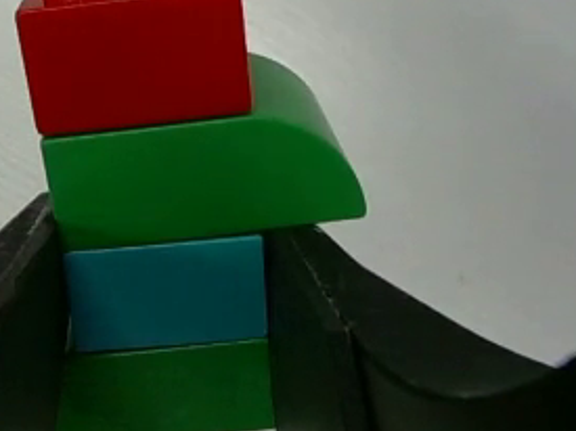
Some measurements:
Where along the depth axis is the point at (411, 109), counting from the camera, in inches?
11.9 inches.

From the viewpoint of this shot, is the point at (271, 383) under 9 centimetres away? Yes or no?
No.

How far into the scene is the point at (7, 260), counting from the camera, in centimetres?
10.8 centimetres.

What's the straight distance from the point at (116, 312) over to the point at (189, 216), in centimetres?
2.1 centimetres.

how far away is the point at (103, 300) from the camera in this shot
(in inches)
5.2 inches.

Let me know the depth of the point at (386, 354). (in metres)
0.082 metres.

